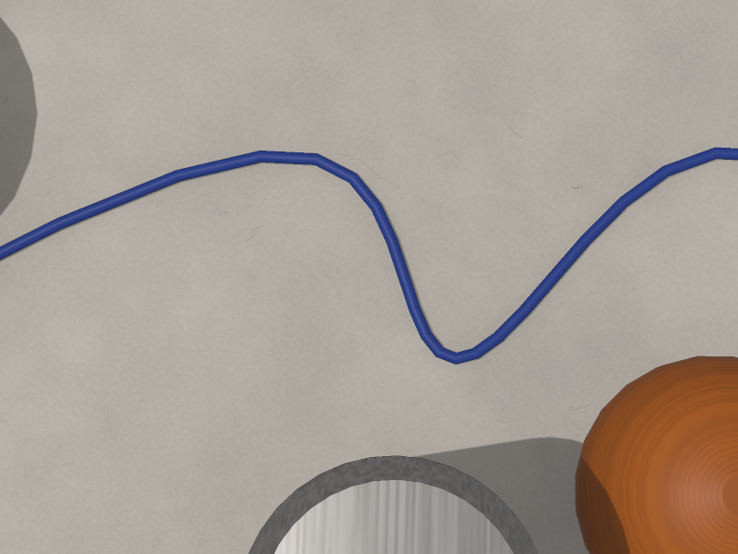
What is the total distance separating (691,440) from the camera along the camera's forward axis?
341 millimetres

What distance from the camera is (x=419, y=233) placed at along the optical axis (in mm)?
404

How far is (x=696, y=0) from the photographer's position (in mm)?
411

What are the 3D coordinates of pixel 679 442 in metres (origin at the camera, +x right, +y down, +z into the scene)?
(0.068, 0.036, 0.341)

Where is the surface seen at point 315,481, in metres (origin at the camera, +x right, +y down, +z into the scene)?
(-0.009, 0.035, 0.266)

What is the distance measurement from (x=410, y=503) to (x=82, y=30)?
0.649ft

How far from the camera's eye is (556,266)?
1.312 feet

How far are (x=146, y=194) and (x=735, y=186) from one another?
0.152 meters

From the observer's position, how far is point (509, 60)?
40.9 centimetres

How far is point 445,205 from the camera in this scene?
1.327 feet

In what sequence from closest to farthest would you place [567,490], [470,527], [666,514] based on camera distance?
[470,527] → [666,514] → [567,490]

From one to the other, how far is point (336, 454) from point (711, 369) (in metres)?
0.098

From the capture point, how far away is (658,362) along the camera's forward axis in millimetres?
399

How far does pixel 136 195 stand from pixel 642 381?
0.137 m

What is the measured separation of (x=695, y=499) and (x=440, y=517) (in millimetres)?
96

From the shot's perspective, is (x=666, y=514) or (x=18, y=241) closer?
(x=666, y=514)

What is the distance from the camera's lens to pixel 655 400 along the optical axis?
351 mm

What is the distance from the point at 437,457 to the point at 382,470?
0.133 meters

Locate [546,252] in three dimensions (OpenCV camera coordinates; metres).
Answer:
(0.046, -0.006, 0.403)

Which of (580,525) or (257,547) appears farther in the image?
(580,525)

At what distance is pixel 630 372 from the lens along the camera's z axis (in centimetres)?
39.9

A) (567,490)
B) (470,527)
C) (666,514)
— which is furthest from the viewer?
(567,490)
